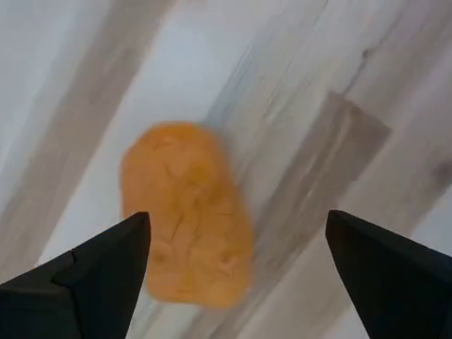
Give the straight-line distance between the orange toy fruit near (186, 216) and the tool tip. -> around 24 millimeters
